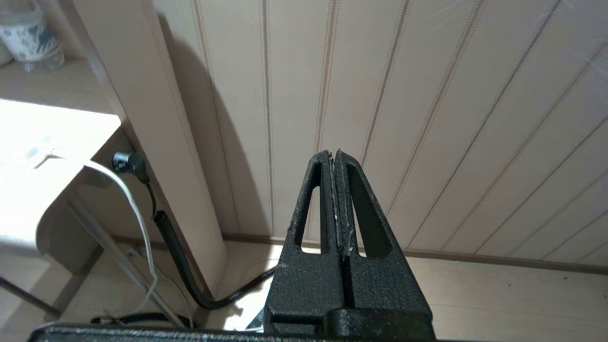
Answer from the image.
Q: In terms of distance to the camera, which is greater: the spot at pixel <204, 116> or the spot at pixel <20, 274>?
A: spot at pixel <20, 274>
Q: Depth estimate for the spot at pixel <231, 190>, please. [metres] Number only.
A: 0.94
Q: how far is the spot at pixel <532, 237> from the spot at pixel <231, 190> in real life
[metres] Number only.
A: 0.96
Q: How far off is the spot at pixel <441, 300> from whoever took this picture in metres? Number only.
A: 1.01
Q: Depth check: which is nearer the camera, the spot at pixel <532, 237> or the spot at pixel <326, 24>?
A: spot at pixel <326, 24>
